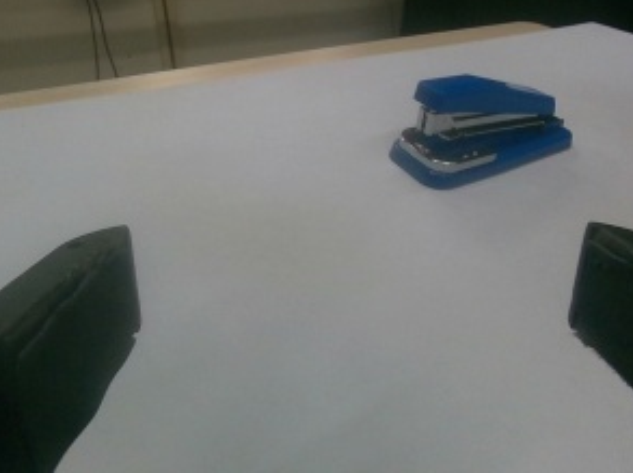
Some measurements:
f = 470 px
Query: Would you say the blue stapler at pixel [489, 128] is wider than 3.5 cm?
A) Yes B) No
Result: A
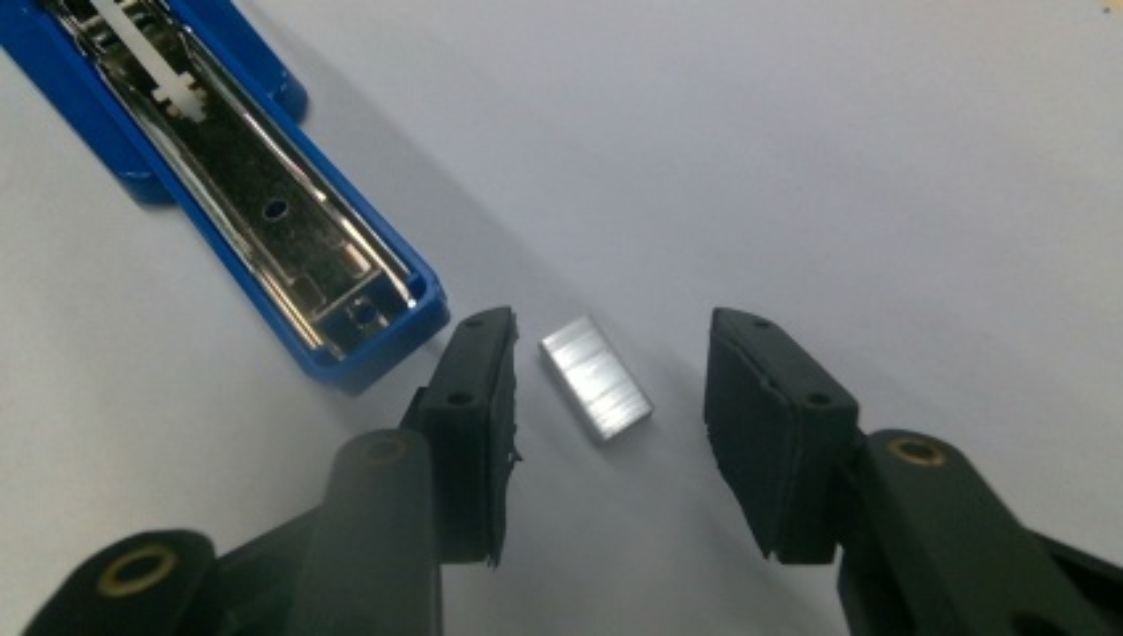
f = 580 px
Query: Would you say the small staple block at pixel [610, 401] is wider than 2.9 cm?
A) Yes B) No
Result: B
